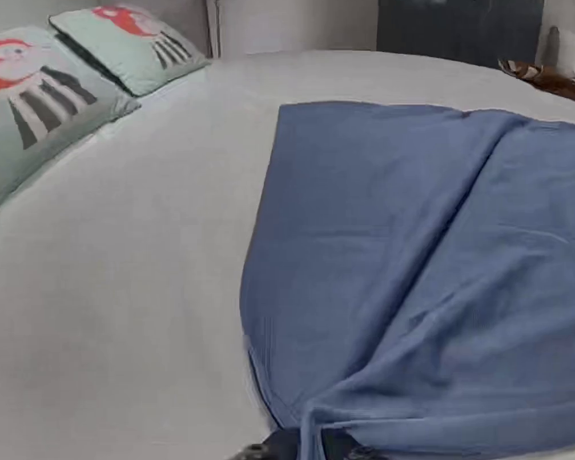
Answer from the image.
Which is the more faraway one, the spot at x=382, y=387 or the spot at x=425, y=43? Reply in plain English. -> The spot at x=425, y=43 is the farther one.
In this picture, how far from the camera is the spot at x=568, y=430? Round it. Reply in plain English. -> Estimated at 9 centimeters.
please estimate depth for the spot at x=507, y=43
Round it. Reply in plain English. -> It's roughly 217 centimeters from the lens.
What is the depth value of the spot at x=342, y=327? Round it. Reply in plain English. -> Somewhere near 16 centimeters.
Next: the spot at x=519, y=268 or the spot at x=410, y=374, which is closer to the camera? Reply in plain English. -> The spot at x=410, y=374, by the look of it.
